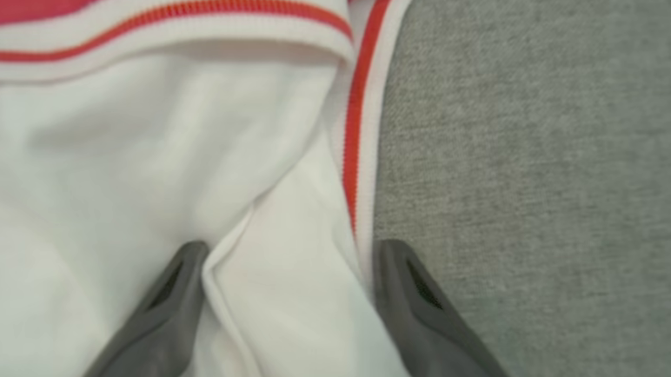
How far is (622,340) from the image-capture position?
9.8 centimetres

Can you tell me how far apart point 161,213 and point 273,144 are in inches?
1.14

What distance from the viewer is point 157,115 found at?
0.082 metres

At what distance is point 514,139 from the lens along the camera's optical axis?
0.106 metres

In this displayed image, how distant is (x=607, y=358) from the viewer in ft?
0.319

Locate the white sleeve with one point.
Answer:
(68, 194)

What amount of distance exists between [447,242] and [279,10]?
0.200 ft

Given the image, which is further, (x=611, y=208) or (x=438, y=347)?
(x=611, y=208)

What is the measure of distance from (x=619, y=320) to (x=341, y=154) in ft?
0.231

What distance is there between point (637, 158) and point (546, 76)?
27 mm

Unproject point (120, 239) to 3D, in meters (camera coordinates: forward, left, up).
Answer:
(0.089, 0.048, -0.011)

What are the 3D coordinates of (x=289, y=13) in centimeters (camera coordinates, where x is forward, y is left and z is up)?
(8.1, 0.9, 3.2)

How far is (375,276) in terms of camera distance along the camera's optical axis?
0.310 feet

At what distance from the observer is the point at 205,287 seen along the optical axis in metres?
0.090

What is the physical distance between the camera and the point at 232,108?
87 mm

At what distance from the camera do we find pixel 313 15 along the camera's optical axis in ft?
0.273
